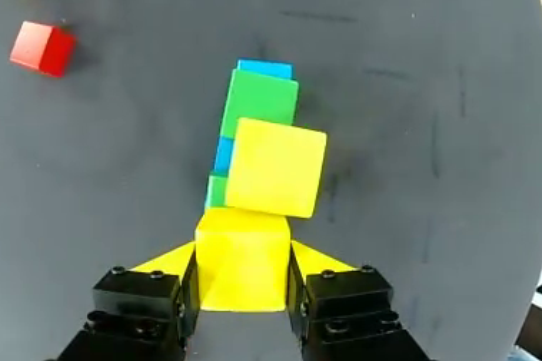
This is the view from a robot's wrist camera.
Holding the camera still, in which sideways direction must the loose red cube at 42,46 be moved to be centred in the image? Right
Along the camera's axes, how far is it from the top yellow cube at 273,168 to the loose red cube at 42,46 in each of left/right, up/down and forward/back? In m, please. Left: 0.139 m, up: 0.067 m, forward: 0.052 m
Is the top yellow cube at 273,168 too wide relative to a 0.015 m gripper opening? Write 1 for yes and 0 for no. 1
